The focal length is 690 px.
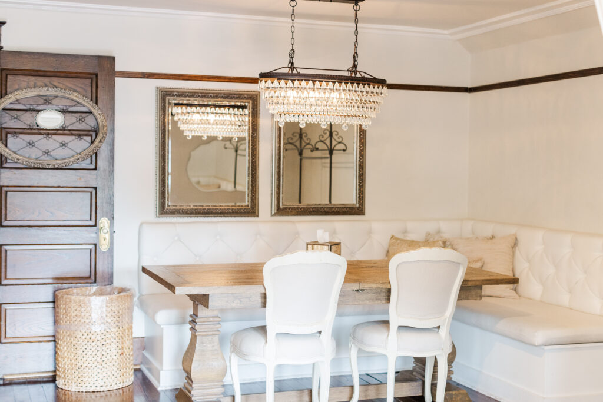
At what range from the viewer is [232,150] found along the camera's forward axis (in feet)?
16.8

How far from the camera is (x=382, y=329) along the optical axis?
12.1ft

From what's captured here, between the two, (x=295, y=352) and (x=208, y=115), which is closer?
(x=295, y=352)

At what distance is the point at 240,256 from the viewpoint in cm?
503

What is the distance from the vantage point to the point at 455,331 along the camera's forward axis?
4.64 m

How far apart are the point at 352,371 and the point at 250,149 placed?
205cm

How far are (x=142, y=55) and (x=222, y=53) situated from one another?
58cm

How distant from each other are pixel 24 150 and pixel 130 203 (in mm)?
783

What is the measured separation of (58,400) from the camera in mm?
4078

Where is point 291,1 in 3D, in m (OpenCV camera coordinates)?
(-0.06, -1.27, 4.39)

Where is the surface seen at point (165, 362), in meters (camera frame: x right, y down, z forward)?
(-0.84, 1.01, 4.31)

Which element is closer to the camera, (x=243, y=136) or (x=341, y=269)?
(x=341, y=269)

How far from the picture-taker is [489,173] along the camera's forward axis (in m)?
5.59

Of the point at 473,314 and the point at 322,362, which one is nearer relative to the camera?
the point at 322,362

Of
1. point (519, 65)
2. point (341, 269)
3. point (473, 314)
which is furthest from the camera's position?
point (519, 65)

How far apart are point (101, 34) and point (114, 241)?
1.44 metres

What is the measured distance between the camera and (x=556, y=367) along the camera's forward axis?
388cm

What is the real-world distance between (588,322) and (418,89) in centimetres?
242

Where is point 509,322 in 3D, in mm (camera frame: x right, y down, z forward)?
(1217, 715, 4066)

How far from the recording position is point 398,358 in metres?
4.71

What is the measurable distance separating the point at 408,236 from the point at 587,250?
1.44 metres

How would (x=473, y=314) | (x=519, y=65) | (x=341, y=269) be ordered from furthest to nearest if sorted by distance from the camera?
(x=519, y=65) → (x=473, y=314) → (x=341, y=269)

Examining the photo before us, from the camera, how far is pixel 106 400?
407 centimetres
